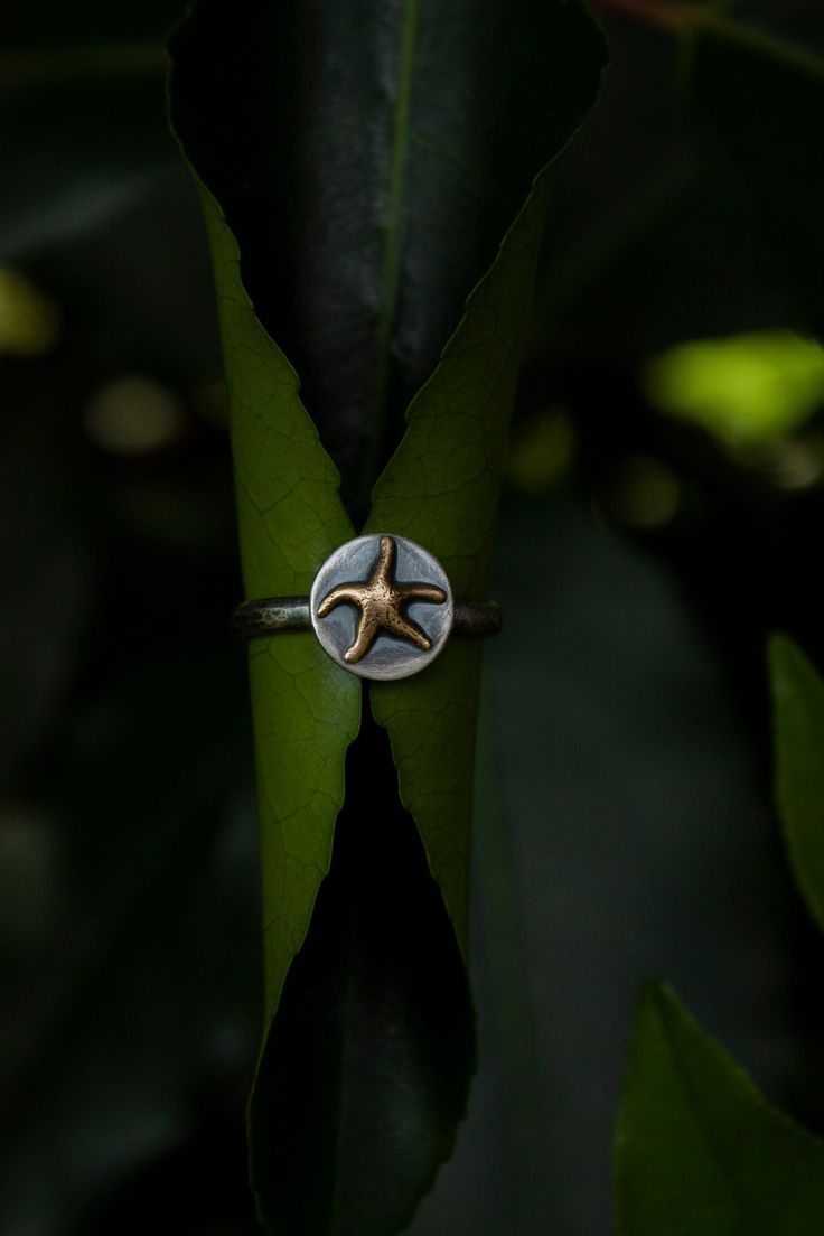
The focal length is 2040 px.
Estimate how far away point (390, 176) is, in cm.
17.4
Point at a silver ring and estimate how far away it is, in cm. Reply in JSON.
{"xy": [376, 609], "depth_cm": 15.3}
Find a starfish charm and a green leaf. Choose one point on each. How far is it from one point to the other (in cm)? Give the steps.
Starfish charm: pixel (382, 605), depth ≈ 15.2 cm
Green leaf: pixel (281, 569), depth ≈ 15.8 cm
Difference in the image plane ≈ 0.8 cm
Depth difference = 15.8 − 15.2 = 0.6 cm
Total distance = √(difference in the image plane² + depth difference²) = √(0.8² + 0.6²) = 1.0 cm
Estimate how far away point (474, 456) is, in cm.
15.6
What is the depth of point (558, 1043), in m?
0.23
